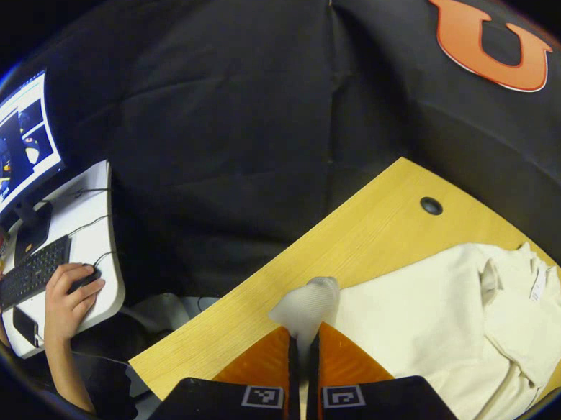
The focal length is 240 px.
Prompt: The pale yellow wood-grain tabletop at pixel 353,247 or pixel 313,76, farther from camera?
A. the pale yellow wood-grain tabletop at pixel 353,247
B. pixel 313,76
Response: B.

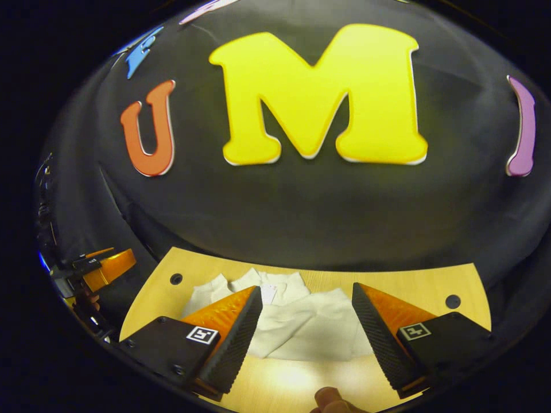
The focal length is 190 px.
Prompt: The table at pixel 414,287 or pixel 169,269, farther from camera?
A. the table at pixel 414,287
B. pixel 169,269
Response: B.

